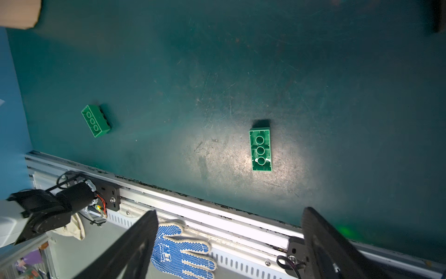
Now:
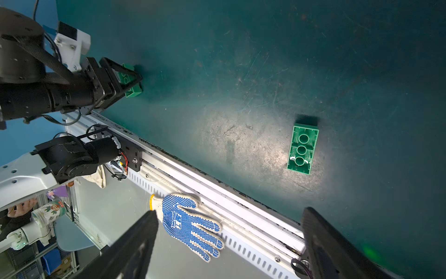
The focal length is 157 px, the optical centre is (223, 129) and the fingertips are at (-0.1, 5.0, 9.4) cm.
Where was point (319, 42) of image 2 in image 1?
[254, 57]
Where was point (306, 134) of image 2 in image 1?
[261, 136]
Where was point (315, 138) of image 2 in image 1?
[268, 137]
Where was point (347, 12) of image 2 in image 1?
[268, 32]
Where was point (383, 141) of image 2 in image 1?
[322, 127]
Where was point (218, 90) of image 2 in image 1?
[181, 112]
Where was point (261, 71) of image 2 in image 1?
[214, 89]
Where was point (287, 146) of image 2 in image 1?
[250, 150]
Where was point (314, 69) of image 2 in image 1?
[255, 80]
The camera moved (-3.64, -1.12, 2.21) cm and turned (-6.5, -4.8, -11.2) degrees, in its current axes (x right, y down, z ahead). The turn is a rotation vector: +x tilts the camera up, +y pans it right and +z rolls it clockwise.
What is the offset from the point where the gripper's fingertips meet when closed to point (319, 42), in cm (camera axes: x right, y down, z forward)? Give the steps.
Match in image 1: (254, 57)
Lens distortion: small, but non-square pixels can throw off triangulation
Depth ≈ 20.5 cm
Right of the camera ≈ 12.6 cm
Down from the camera ≈ -10.6 cm
From the fingertips = (right, down, depth) - fingertips = (12.6, -10.6, 20.5) - (-0.1, 5.0, 9.4) = (12.7, -15.6, 11.1) cm
Is that point where the fingertips would close? no
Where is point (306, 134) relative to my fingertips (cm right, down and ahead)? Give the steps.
Match in image 1: (261, 136)
Lens distortion: small
Corrected for the turn = (261, 136) rotated by (6.5, 4.8, 11.2) degrees = (275, 127)
Disparity in x = 275 - 306 = -31 px
Pixels from centre = 275 - 223 = 52 px
Depth = (focal length * move right - pixels from centre * move ahead) / disparity = (157 * (-3.64) - 52 * 2.21) / (-31) = (-571.48 - 114.92) / (-31) = -686.4 / (-31) = 22.1 cm
Right of the camera ≈ 11.8 cm
Down from the camera ≈ 0.8 cm
From the fingertips = (right, down, depth) - fingertips = (11.8, 0.8, 22.1) - (-0.1, 5.0, 9.4) = (11.9, -4.2, 12.7) cm
Is that point where the fingertips would close? no
